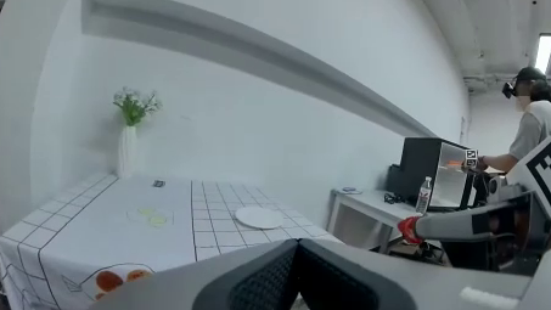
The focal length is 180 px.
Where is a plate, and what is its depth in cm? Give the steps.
Position in the image: (259, 219)
Opposite edges: (233, 214), (284, 221)
Size in pixels = sqrt((284 - 233)^2 + (221 - 214)^2) = 51 px
True size: about 15.7 cm
Distance from the camera = focal length * true size / size in pixels = 180 * 15.7 / 51 = 55.4 cm
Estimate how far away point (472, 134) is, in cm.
318.8
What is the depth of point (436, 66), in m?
1.77
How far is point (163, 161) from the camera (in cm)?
66.6
